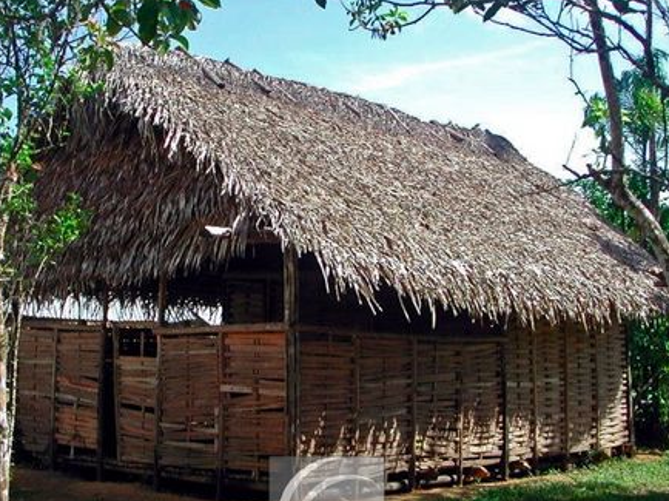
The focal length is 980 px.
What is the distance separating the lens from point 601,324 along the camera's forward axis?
42.6 feet

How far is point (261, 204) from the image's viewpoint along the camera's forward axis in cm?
900

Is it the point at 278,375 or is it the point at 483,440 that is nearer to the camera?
the point at 278,375

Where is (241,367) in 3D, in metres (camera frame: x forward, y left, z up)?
(9.80, 0.93, -1.17)

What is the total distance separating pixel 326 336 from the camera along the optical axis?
9931 mm

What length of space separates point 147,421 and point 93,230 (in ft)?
7.12

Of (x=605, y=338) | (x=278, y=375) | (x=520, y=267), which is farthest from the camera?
(x=605, y=338)

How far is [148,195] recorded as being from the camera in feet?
34.1

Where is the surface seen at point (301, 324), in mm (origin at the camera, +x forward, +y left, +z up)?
(9641, 326, -726)

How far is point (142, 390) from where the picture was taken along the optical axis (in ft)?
35.4

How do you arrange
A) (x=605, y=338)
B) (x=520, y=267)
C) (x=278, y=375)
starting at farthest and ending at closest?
1. (x=605, y=338)
2. (x=520, y=267)
3. (x=278, y=375)

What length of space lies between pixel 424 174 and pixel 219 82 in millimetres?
2918

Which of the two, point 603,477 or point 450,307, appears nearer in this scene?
point 450,307

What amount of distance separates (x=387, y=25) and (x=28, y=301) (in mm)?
6907

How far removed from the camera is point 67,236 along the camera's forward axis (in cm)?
736

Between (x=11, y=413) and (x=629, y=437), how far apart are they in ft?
31.7

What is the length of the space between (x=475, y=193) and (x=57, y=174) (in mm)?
5414

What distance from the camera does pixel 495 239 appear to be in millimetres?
11767

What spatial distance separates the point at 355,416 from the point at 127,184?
141 inches

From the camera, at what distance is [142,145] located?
11.0 meters

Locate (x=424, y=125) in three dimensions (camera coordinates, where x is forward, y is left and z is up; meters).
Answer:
(15.16, -1.39, 1.92)

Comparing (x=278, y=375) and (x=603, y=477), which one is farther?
(x=603, y=477)

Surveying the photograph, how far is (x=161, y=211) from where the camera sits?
10.0m
